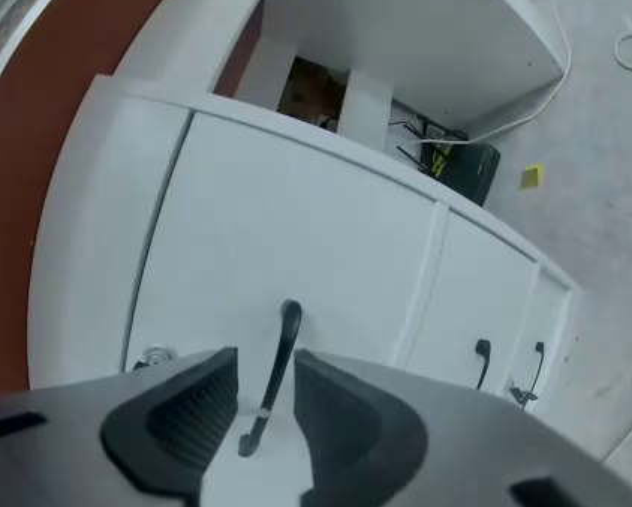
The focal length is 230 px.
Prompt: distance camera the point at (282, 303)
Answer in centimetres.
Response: Around 13.1 cm.

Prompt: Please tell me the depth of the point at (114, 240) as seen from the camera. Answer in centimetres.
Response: Around 9.8 cm.

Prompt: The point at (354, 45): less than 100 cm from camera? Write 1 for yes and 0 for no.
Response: 1

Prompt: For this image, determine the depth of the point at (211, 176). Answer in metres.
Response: Around 0.116 m.

